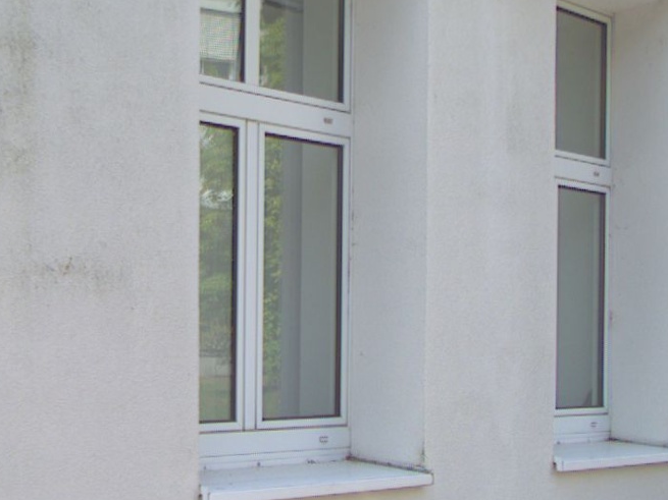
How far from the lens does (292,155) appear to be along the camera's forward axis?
359 cm

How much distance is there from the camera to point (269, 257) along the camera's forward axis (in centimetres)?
349

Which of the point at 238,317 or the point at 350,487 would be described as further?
the point at 350,487

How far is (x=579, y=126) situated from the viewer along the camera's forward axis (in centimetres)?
489

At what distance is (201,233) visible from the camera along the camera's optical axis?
129 inches

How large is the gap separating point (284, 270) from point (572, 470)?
198 centimetres

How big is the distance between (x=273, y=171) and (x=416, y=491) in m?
1.34

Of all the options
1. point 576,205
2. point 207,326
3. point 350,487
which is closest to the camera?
point 207,326

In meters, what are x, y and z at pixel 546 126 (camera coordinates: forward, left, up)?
(4.73, -0.89, 0.50)

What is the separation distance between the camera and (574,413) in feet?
15.8

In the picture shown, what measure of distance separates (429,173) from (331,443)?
1.93 metres

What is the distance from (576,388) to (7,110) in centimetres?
300

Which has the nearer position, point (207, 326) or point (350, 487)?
point (207, 326)

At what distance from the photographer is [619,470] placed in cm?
503

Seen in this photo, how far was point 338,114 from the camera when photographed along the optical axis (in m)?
3.76

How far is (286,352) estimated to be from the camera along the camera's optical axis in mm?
3515

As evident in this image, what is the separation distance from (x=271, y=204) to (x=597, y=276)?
6.63 feet

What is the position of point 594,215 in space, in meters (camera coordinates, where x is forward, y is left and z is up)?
(4.95, -1.15, 0.14)

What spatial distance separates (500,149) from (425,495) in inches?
62.8

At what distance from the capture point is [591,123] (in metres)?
4.96

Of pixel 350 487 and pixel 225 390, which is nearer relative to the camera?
pixel 225 390

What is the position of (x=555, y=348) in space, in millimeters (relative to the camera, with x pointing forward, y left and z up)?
(4695, -953, -430)

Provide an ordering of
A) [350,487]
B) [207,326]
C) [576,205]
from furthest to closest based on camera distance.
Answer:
[576,205], [350,487], [207,326]
